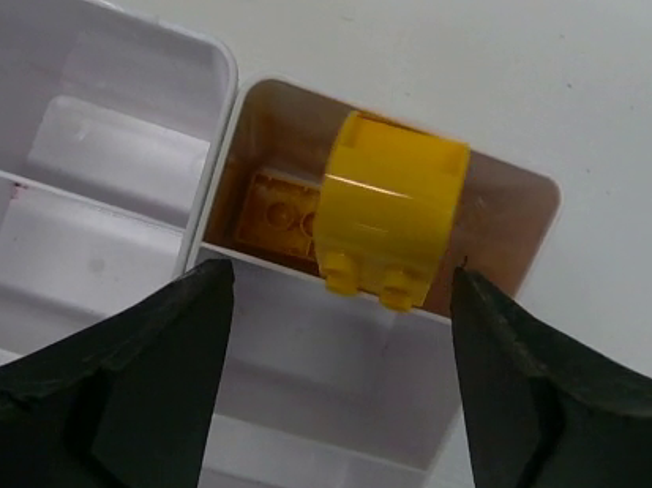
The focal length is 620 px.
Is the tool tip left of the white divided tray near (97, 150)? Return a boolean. False
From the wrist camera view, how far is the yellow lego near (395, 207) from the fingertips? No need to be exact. Roughly 0.02 m
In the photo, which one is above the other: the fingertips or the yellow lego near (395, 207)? The yellow lego near (395, 207)
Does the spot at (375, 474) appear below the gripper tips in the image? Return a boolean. True
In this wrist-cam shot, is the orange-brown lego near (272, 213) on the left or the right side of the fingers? Left
